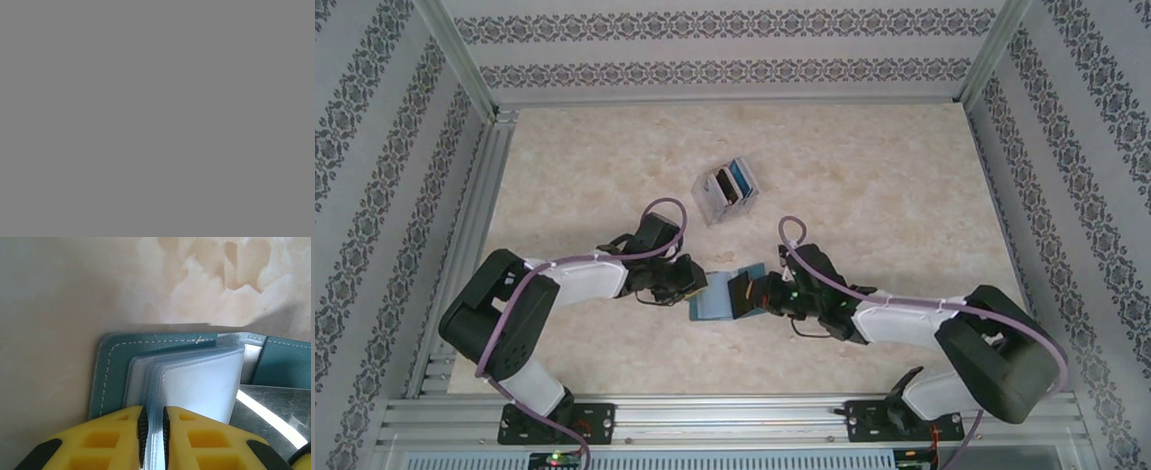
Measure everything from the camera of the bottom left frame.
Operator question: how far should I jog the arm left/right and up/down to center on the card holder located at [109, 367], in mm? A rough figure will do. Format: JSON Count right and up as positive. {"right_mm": -15, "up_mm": 27}
